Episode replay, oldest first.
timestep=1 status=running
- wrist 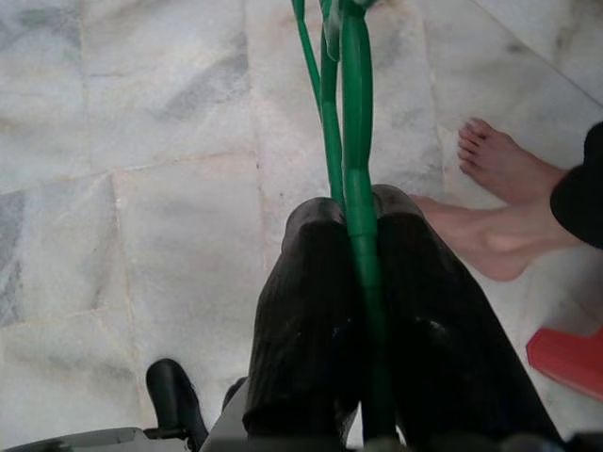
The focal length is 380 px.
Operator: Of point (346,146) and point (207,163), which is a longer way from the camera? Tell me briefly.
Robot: Point (207,163) is more distant.
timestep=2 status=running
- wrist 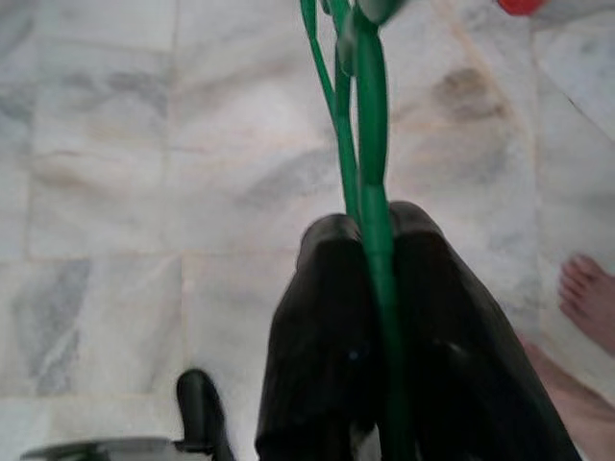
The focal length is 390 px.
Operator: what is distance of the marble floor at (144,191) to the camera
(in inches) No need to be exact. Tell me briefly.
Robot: 28 inches, roughly.
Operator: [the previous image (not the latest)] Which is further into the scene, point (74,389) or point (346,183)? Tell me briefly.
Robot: I'd go with point (74,389).
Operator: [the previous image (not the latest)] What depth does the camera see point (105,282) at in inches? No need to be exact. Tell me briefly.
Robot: That's 27 inches.
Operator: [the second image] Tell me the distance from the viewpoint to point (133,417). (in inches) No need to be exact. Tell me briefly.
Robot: The depth is 26 inches.
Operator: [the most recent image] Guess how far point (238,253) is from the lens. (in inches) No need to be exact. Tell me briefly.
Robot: Looks like 27 inches.
